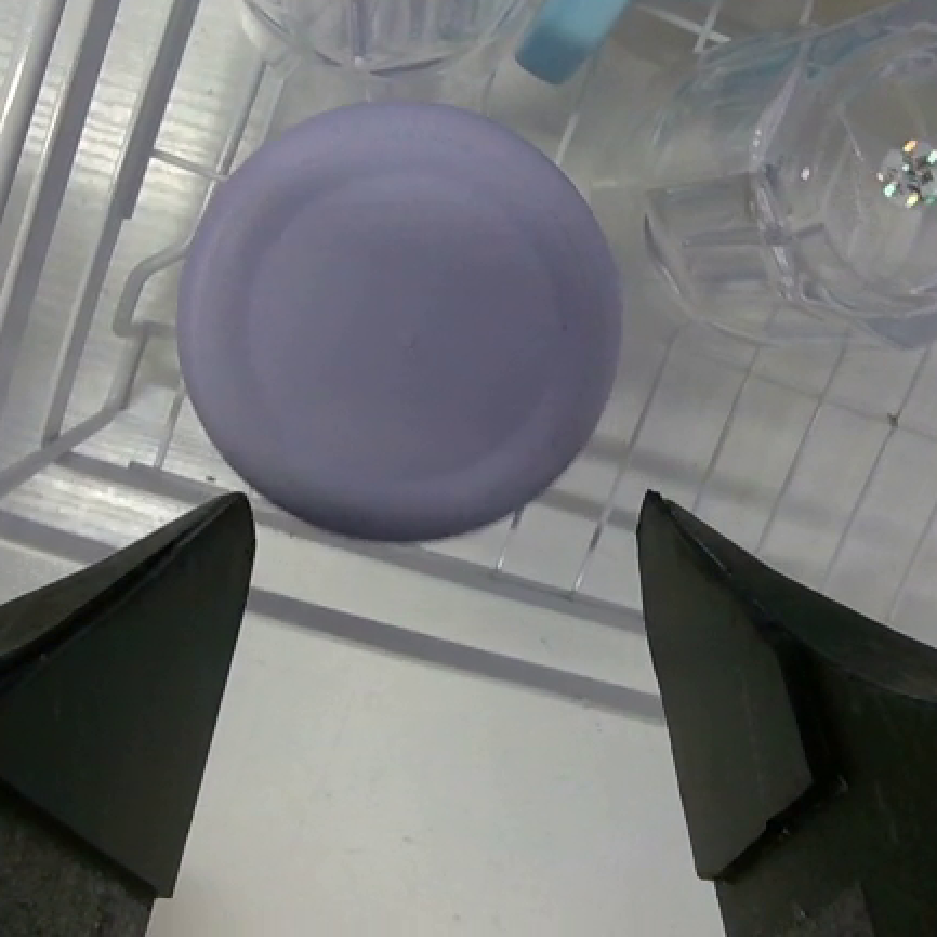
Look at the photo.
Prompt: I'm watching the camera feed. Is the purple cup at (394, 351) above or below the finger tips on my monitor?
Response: above

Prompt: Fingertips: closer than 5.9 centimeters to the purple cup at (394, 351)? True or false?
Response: true

